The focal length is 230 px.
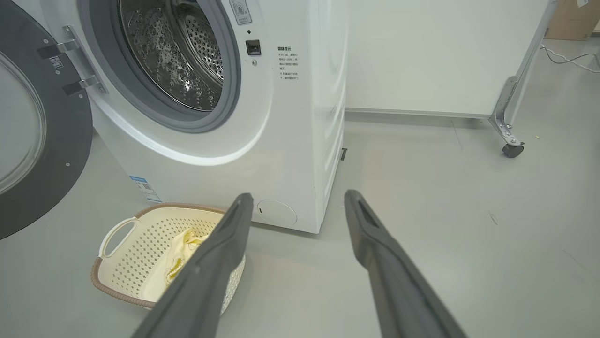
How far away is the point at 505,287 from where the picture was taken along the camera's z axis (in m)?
0.49

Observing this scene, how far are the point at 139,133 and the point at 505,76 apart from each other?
1164 mm

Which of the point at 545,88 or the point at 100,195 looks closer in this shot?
the point at 100,195

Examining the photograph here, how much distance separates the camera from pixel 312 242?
0.62 meters

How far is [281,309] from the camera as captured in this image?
1.647ft

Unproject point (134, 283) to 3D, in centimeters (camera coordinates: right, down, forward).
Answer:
(-38.4, 26.5, 53.0)

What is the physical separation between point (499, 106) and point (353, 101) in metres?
0.54

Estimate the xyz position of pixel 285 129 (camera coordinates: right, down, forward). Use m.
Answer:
(-0.027, -0.069, 0.413)

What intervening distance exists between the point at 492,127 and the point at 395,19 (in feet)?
1.99

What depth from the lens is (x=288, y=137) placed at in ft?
1.39

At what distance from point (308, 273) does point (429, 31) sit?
85.4cm

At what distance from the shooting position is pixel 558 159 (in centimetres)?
77.3

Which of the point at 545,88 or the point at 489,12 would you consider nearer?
the point at 489,12

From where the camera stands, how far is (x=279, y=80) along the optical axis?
356 mm

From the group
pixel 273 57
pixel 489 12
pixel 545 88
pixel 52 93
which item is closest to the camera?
pixel 273 57

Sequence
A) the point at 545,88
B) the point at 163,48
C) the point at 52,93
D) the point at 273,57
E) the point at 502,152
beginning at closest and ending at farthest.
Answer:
1. the point at 273,57
2. the point at 52,93
3. the point at 163,48
4. the point at 502,152
5. the point at 545,88

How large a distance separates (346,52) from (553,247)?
713 mm

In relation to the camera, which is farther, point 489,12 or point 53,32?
point 489,12

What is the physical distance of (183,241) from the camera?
1.684ft

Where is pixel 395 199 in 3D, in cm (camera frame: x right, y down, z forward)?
(28.7, 9.2, 70.7)

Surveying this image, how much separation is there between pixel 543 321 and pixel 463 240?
207 millimetres

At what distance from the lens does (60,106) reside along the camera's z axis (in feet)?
1.40

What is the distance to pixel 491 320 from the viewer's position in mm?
446
